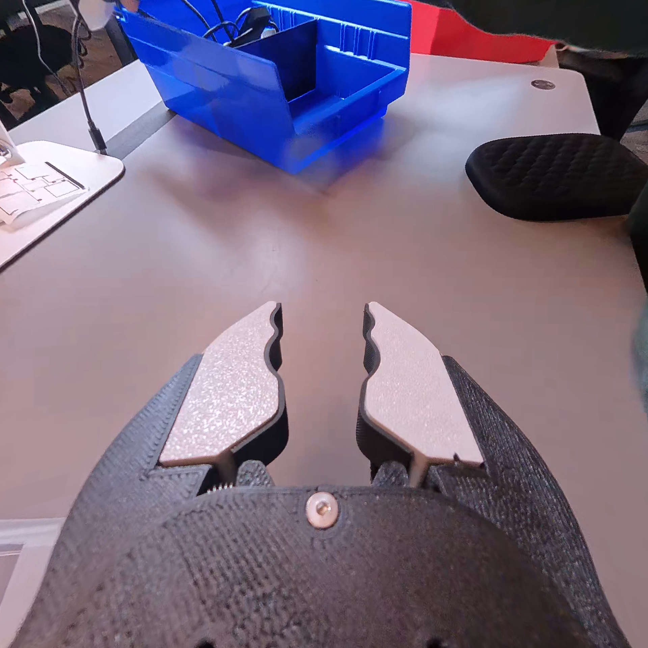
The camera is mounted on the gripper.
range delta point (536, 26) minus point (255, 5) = -0.245 m
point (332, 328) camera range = 0.216 m
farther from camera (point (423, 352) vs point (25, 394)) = point (25, 394)
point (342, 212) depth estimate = 0.285 m
